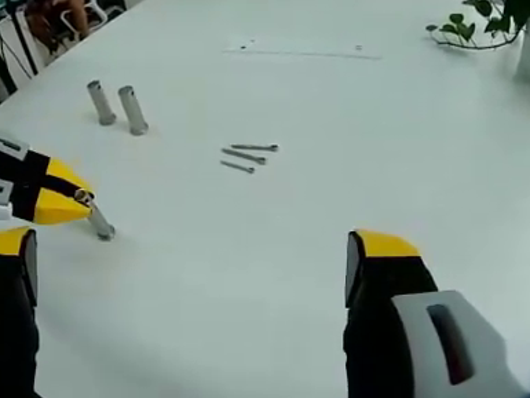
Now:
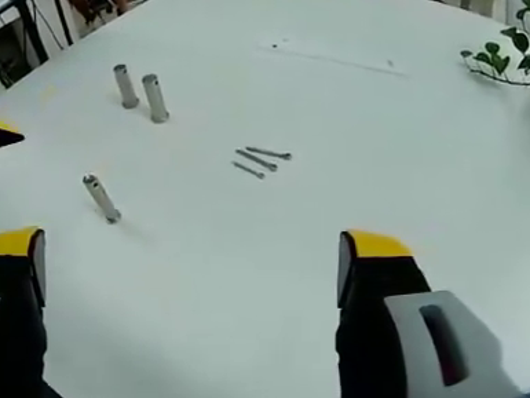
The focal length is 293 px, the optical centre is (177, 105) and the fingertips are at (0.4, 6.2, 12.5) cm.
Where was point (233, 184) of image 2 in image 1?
[222, 183]
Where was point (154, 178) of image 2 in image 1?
[143, 188]
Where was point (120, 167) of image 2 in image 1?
[108, 183]
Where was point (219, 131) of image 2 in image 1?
[201, 134]
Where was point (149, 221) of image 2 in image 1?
[144, 232]
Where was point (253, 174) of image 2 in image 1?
[243, 170]
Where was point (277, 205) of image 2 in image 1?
[269, 200]
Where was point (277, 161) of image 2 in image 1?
[265, 154]
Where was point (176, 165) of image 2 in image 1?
[164, 173]
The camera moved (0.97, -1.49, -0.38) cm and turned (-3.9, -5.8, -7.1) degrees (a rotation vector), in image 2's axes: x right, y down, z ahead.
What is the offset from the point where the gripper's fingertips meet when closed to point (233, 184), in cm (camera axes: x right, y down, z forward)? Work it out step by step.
Match in image 1: (222, 183)
Lens distortion: small
Without the rotation = (222, 183) rotated by (3.9, 5.8, 7.1) degrees = (243, 170)
Parallax in y = 170 - 184 = -14 px
Pixels from centre = 170 - 105 = 65 px
Depth = (focal length × move down - pixels from centre × move ahead) / parallax = (293 × (-1.49) - 65 × (-0.38)) / (-14) = (-436.57 - (-24.7)) / (-14) = -411.87 / (-14) = 29.4 cm
Right of the camera ≈ 5.8 cm
Down from the camera ≈ 8.3 cm
Offset = (right, down, depth) - fingertips = (5.8, 8.3, 29.4) - (0.4, 6.2, 12.5) = (5.4, 2.1, 16.9) cm
Between the fingers? no
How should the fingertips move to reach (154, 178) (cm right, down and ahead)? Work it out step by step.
Match in image 1: (143, 188)
Lens distortion: too large to triangulate
Estimated depth ≈ 31.4 cm
Right of the camera ≈ -2.4 cm
Down from the camera ≈ 8.1 cm
Offset = (right, down, depth) - fingertips = (-2.4, 8.1, 31.4) - (0.4, 6.2, 12.5) = (-2.8, 1.9, 18.9) cm
Between the fingers? no
